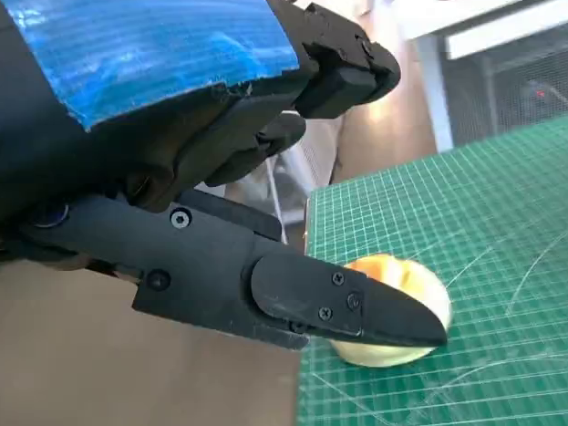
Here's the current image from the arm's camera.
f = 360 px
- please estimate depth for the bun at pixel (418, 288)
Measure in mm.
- 207mm.
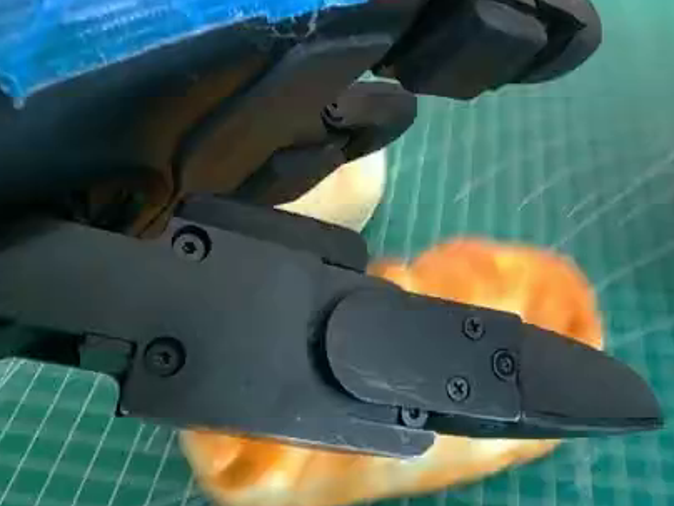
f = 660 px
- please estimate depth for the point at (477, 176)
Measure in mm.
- 255mm.
